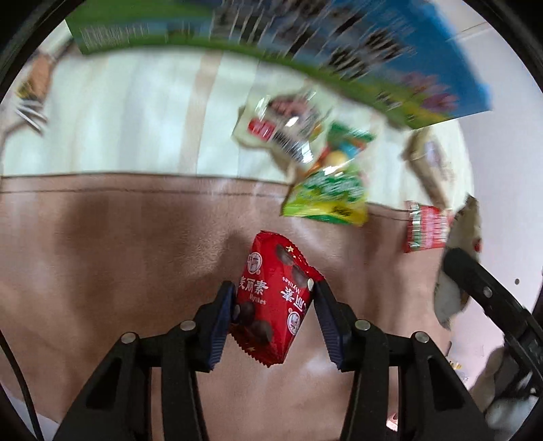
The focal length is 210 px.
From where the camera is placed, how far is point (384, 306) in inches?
8.16

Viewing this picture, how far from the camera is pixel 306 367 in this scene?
17.9 cm

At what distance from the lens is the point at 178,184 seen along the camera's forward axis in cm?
11.9

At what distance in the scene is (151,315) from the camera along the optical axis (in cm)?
12.7

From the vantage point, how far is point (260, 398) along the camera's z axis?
0.157m

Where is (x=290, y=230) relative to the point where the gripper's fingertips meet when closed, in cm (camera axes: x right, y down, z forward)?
(1.3, -3.4, 2.0)

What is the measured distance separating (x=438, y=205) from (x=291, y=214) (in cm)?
22.0

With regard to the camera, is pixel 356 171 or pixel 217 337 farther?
pixel 356 171

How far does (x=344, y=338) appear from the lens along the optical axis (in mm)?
71

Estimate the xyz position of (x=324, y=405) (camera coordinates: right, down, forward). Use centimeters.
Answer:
(6.2, 20.8, 17.7)

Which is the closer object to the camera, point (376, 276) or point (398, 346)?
point (398, 346)

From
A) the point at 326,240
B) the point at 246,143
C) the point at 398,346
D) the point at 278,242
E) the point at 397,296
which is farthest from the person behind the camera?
the point at 397,296

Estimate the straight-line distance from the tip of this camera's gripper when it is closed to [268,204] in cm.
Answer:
5.4

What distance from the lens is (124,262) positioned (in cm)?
11.3

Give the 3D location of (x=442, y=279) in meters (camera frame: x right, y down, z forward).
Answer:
(0.103, 0.030, 0.094)

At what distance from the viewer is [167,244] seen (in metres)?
0.122

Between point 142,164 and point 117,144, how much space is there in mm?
25

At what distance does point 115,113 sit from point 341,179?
6.81 inches

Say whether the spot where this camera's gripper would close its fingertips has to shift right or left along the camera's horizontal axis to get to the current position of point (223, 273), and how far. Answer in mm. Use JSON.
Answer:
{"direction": "left", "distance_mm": 34}

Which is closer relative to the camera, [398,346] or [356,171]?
[398,346]

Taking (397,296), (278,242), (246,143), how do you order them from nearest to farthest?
1. (278,242)
2. (246,143)
3. (397,296)

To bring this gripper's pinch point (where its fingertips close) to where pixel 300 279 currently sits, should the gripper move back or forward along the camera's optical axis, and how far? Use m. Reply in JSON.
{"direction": "back", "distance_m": 0.026}

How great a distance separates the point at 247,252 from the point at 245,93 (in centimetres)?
11.4

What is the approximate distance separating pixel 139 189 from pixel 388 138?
227 millimetres

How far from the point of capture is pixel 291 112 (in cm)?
13.7

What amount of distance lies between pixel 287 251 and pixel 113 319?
0.144 meters

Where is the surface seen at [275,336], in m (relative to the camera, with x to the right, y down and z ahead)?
(0.001, 0.049, 0.087)
